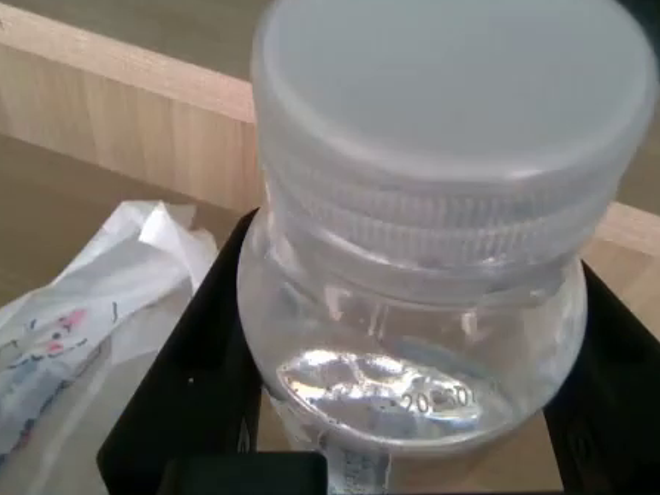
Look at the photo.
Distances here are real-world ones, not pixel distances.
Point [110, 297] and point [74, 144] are 25 centimetres apart.
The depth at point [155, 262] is 37 centimetres.
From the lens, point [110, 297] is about 39 centimetres away.
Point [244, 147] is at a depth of 49 centimetres.
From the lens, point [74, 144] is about 55 centimetres away.
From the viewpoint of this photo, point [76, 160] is 56 centimetres away.
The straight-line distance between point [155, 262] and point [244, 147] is 17 centimetres.
